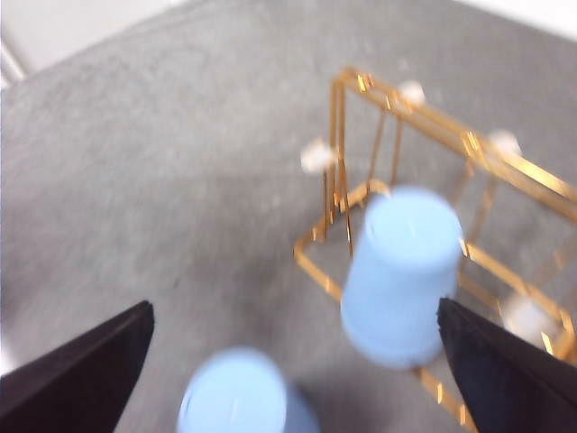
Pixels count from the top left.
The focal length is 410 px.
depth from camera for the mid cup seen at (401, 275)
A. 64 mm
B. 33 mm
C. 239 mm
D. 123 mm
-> C. 239 mm
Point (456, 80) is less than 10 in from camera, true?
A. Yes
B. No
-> B. No
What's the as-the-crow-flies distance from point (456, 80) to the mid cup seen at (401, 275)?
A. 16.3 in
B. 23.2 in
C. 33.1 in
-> A. 16.3 in
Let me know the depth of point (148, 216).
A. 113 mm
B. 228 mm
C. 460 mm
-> C. 460 mm
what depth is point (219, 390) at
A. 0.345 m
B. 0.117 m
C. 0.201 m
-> C. 0.201 m
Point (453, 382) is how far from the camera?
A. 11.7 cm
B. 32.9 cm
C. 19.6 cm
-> B. 32.9 cm
